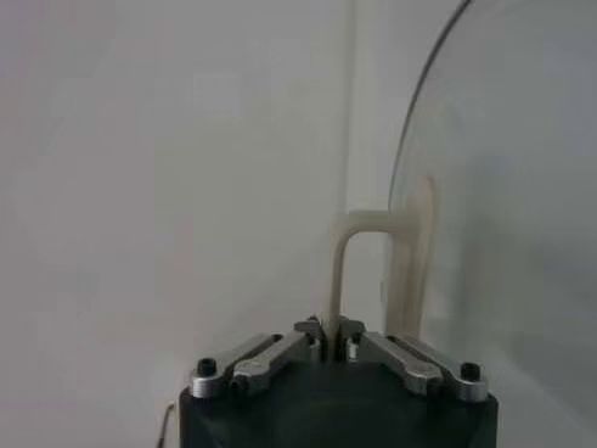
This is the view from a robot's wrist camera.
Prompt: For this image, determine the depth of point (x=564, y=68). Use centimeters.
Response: 15.0 cm

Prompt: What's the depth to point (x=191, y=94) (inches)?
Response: 18.5 in

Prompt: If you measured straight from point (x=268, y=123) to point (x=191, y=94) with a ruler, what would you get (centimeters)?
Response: 9.4 cm

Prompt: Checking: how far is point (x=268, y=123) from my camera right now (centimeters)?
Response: 48.8 cm

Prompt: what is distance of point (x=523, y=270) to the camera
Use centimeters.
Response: 17.4 cm

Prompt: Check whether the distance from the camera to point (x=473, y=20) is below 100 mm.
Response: no

